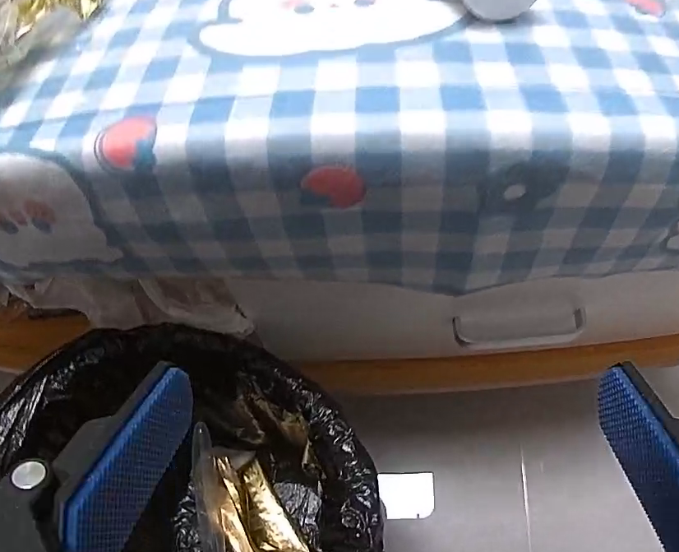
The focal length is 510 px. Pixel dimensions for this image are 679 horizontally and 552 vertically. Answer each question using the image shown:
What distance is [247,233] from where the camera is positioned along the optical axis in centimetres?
20.1

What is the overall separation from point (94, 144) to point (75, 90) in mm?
43

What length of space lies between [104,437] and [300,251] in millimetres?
138

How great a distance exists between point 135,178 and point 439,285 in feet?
0.471

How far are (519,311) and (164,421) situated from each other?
0.994 feet

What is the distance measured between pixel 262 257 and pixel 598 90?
0.507 feet

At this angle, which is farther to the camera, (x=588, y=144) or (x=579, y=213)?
(x=579, y=213)

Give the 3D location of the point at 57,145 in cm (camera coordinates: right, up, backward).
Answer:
(-11.4, 4.8, -17.5)

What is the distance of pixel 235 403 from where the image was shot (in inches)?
16.18

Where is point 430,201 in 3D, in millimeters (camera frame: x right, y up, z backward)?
(33, 27, -181)

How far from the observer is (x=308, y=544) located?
0.497 meters

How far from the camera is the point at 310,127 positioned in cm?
16.5

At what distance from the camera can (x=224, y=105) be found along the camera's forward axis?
0.174 meters

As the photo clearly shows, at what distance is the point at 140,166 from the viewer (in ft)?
0.567

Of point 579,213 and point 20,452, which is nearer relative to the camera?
point 579,213

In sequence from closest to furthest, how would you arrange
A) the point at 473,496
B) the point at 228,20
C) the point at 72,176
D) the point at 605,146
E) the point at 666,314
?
the point at 605,146 → the point at 72,176 → the point at 228,20 → the point at 666,314 → the point at 473,496

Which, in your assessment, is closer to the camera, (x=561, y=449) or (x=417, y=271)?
(x=417, y=271)

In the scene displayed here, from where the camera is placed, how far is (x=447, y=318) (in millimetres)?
363

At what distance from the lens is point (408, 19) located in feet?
0.636

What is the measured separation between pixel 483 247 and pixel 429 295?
133 millimetres

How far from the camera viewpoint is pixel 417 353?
0.413 metres

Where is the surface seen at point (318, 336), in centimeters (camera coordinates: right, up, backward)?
(-1.6, -4.7, -38.7)

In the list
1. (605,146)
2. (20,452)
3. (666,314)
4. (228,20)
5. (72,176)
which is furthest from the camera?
(666,314)
